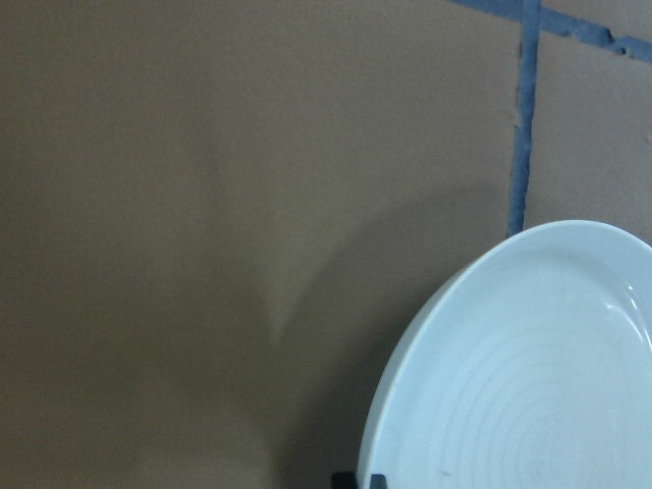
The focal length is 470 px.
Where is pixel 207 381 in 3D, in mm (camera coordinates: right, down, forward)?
(-39, 44, 154)

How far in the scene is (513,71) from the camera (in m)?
0.20

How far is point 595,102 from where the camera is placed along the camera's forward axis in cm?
21.6

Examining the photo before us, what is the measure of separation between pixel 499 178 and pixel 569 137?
45 millimetres

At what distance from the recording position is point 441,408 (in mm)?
177

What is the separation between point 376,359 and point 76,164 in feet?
0.39

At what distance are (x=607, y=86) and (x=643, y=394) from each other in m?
0.14

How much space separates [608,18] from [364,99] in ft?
0.45

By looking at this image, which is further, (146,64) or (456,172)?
(456,172)

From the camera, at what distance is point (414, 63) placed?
178 mm

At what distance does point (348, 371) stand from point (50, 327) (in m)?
0.10

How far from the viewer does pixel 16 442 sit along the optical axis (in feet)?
0.44

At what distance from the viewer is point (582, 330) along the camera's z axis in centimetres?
20.6

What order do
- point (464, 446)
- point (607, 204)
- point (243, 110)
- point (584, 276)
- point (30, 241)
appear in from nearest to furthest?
point (30, 241) < point (243, 110) < point (464, 446) < point (584, 276) < point (607, 204)

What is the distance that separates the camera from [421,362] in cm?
17.2

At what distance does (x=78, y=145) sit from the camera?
0.447 ft

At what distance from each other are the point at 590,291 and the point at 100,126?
0.20 metres

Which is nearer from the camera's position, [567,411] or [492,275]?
[492,275]

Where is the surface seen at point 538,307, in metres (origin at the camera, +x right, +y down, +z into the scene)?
(0.087, 0.024, 0.194)

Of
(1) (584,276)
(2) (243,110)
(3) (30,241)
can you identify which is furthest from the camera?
(1) (584,276)

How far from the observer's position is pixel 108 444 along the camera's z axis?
14.3cm

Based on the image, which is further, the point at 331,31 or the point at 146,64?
the point at 331,31

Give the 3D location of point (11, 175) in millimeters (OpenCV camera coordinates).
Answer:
(-87, -20, 130)
